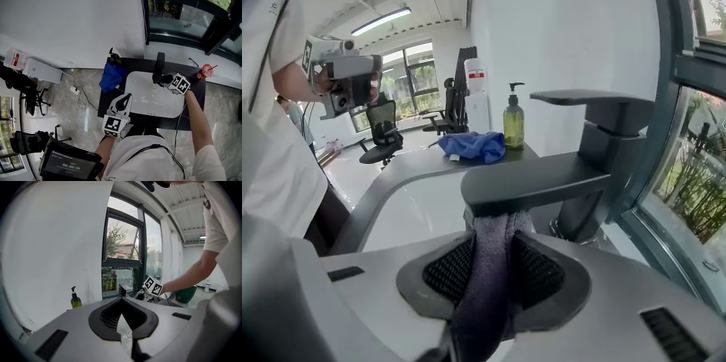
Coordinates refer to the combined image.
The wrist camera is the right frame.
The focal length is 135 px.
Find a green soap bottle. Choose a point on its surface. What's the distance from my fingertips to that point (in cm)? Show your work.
Where the fingertips would meet: pixel (485, 229), depth ≈ 10.7 cm
Green soap bottle: pixel (515, 124), depth ≈ 35.9 cm
Ahead = object depth − fingertip depth = 35.9 − 10.7 = 25.2 cm
Right of the fingertips ≈ 6.5 cm
Down from the fingertips ≈ -16.8 cm
Total distance = √(ahead² + right² + down²) = √(25.2² + 6.5² + (-16.8)²) = 31.0 cm
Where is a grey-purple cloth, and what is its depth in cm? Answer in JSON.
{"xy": [489, 284], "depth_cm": 8.8}
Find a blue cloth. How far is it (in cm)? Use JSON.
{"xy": [473, 145], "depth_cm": 36.1}
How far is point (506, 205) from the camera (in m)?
0.09
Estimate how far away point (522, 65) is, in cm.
53.7
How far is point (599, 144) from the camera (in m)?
0.09
